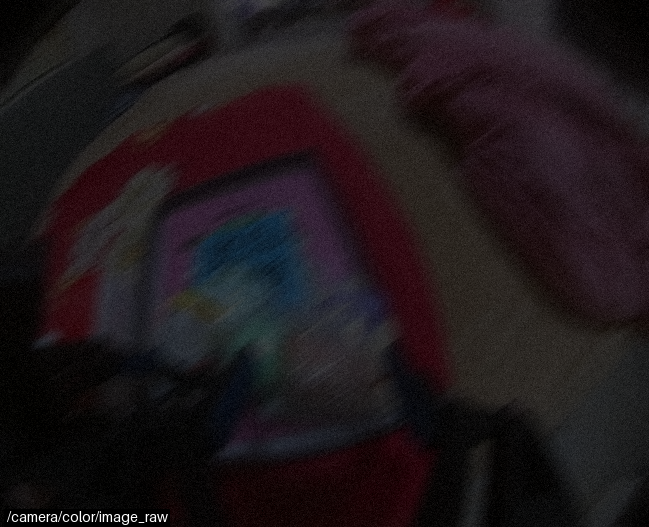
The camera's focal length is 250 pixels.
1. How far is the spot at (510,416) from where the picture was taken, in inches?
2.3
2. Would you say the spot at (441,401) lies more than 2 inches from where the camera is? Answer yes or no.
Yes.
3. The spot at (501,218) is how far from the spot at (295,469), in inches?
12.7
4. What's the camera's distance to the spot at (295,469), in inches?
6.1
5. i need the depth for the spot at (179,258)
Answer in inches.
10.2
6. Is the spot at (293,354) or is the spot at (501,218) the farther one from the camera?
spot at (501,218)
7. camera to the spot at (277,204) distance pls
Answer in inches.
10.9
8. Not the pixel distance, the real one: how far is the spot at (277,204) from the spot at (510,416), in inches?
11.2
